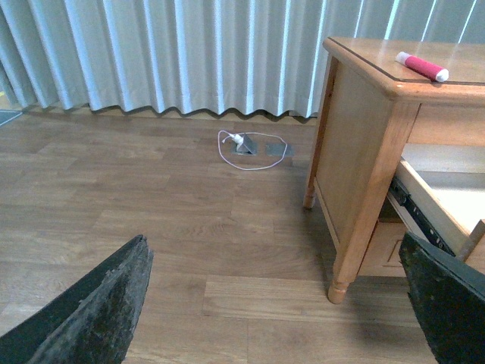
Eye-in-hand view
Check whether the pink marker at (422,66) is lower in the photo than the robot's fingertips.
no

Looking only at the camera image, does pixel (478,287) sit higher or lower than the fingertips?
lower

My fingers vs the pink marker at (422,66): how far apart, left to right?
right by 0.237 metres

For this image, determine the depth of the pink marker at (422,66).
roughly 0.409 metres

